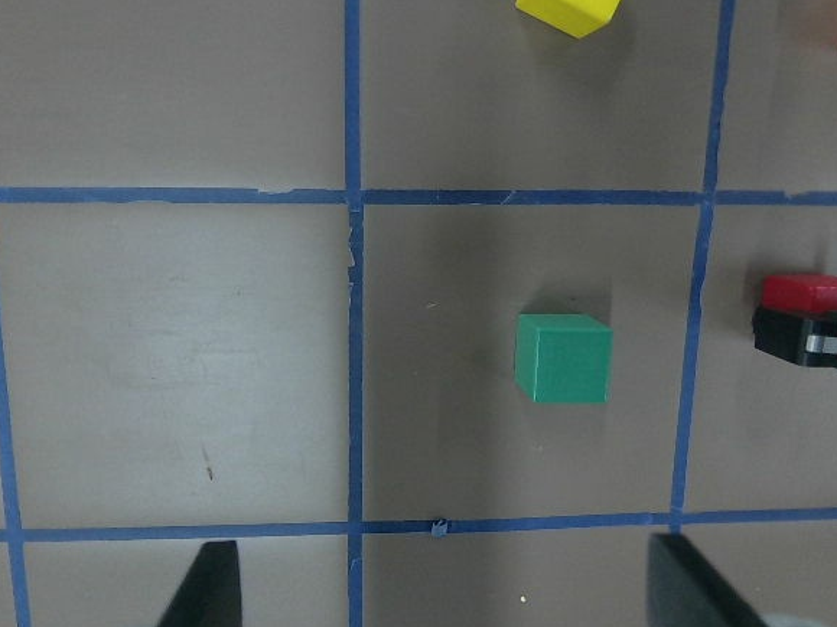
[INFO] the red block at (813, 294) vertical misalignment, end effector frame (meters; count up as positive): 0.039
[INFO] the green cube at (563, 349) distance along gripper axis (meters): 0.259
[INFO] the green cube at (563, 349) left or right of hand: right
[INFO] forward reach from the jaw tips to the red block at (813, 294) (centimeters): 27.0
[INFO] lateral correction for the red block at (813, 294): right
